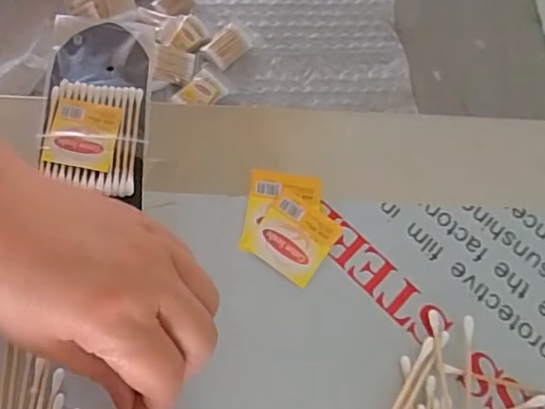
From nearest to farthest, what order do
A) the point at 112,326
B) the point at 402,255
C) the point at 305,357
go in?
the point at 112,326
the point at 305,357
the point at 402,255

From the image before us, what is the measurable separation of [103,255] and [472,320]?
204 millimetres

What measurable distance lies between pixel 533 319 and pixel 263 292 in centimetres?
14.7

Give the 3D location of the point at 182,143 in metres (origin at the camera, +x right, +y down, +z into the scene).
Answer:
(-0.055, -0.037, 0.332)

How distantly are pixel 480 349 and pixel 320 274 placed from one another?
0.089 m

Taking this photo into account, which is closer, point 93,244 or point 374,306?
point 93,244

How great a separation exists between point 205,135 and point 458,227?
0.511 feet

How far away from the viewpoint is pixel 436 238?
1.130ft

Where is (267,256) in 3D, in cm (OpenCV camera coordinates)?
(-0.5, 2.8, 31.9)

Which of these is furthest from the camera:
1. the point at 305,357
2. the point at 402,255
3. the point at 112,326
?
the point at 402,255

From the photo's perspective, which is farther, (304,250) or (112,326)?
(304,250)

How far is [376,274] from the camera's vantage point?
32.9 cm

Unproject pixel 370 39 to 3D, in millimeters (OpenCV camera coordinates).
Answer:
(155, -274, 944)

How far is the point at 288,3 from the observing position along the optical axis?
94.1 cm

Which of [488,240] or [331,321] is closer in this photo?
[331,321]

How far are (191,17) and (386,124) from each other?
1.974ft

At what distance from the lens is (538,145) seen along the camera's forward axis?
1.234ft

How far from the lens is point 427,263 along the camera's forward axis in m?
0.338

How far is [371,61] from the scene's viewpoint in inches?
36.78

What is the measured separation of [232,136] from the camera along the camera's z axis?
341mm

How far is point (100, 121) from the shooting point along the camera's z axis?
320mm

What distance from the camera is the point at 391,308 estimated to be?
324 millimetres

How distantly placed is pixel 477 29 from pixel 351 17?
0.230m
